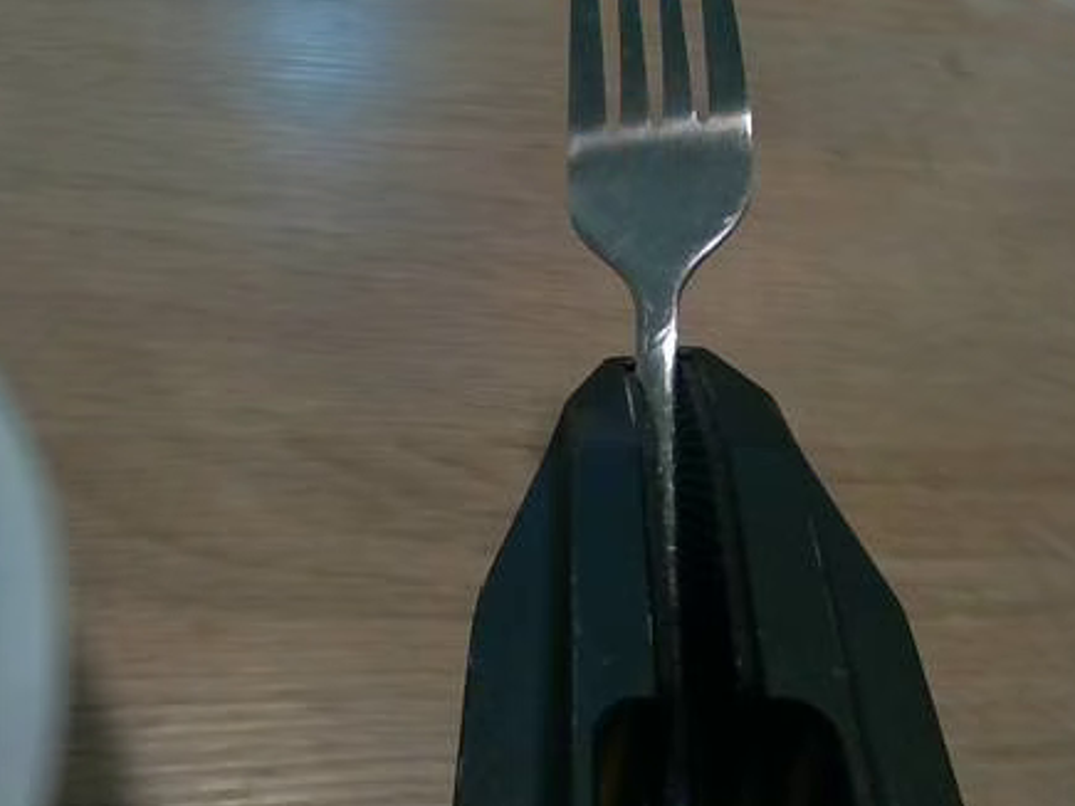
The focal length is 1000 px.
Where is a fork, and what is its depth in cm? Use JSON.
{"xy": [656, 181], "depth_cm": 12.3}
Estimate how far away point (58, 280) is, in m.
0.179
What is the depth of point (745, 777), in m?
0.069
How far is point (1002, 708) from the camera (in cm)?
14.8
